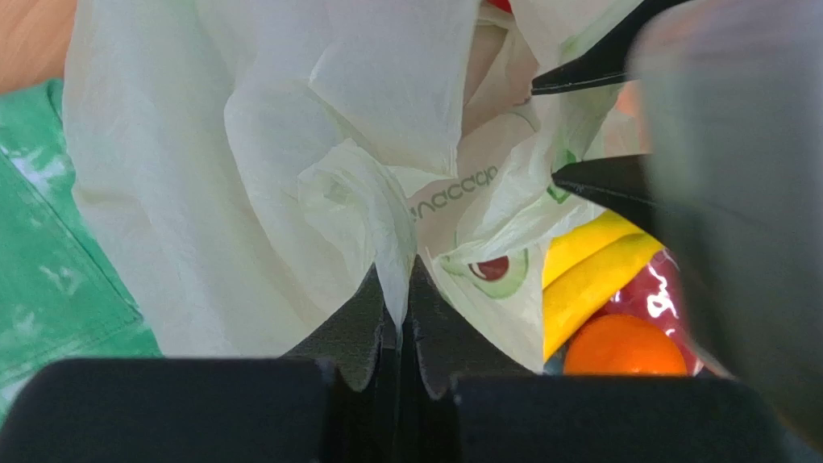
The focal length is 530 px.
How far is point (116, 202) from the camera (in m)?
0.273
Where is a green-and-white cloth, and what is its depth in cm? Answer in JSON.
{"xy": [6, 299], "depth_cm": 31.0}
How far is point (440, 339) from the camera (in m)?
0.084
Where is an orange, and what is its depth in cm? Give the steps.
Pixel: (618, 345)
Edges: (570, 344), (674, 344)
Apparent size = 674 - 570 = 104 px
Actual size ~ 6.4 cm
Depth = focal length * actual size / apparent size = 530 * 6.4 / 104 = 32.6 cm
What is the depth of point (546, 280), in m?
0.349
